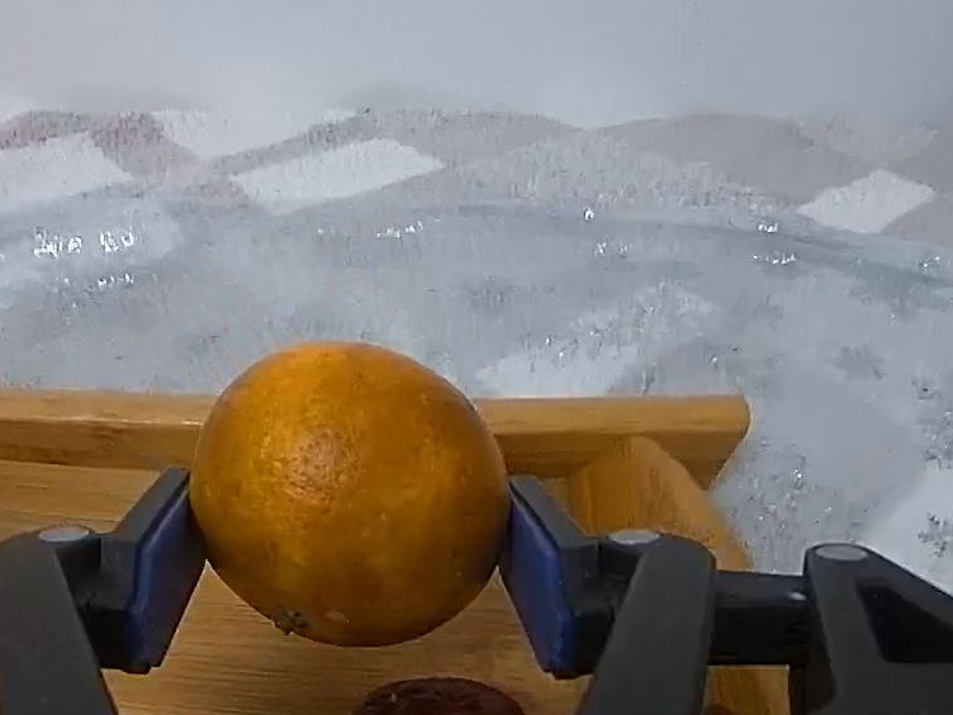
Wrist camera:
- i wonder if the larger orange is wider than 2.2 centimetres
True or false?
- True
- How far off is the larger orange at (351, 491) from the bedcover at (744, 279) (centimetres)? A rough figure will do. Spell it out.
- Twenty-three centimetres
